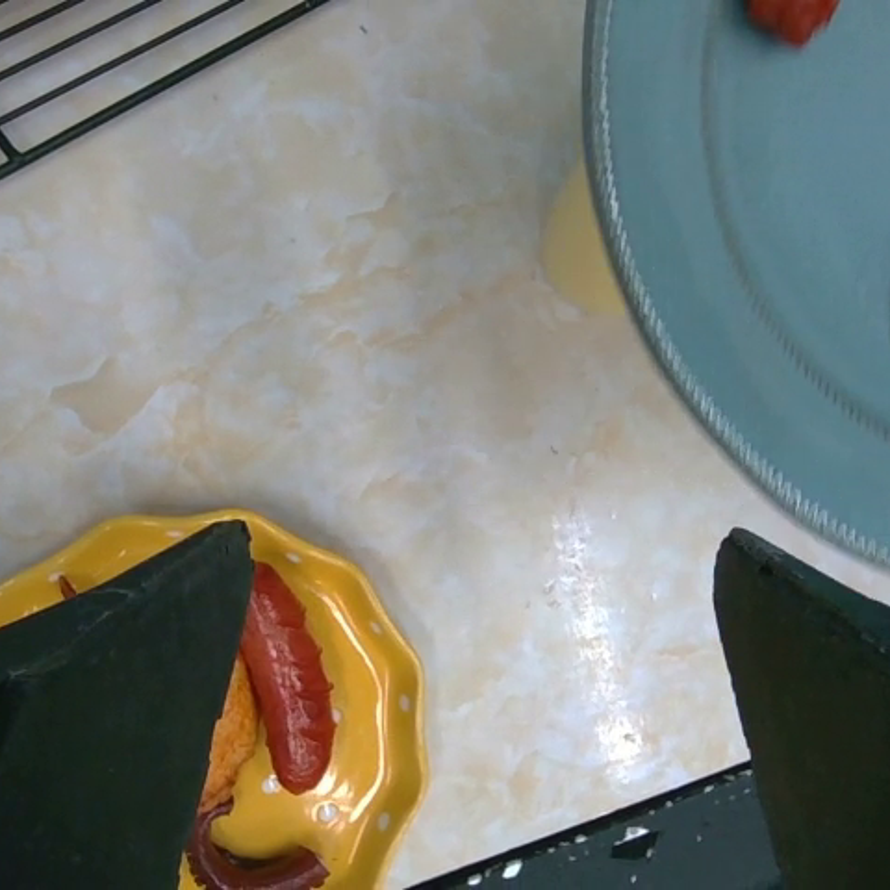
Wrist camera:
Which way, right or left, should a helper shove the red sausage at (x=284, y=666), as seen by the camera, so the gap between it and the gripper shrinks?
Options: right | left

right

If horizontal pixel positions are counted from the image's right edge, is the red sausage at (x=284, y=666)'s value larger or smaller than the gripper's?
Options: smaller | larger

larger

